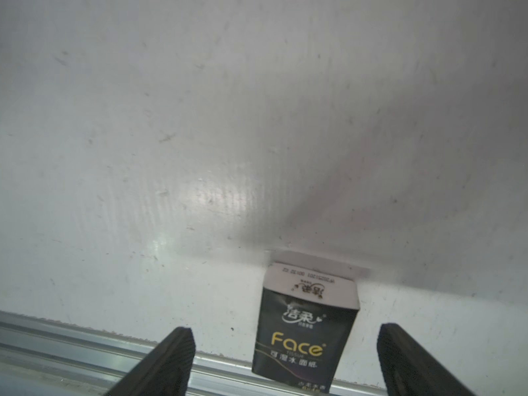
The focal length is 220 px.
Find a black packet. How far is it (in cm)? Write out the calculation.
Pixel: (309, 308)
Opposite edges: (259, 317), (346, 340)
Apparent size = sqrt((346 - 259)^2 + (340 - 317)^2) = 90 px
Actual size ≈ 4.1 cm
Distance from the camera = focal length * actual size / apparent size = 220 * 4.1 / 90 = 10.0 cm
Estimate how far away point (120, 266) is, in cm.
13.6
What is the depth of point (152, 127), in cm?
10.0
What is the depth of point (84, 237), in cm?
13.2
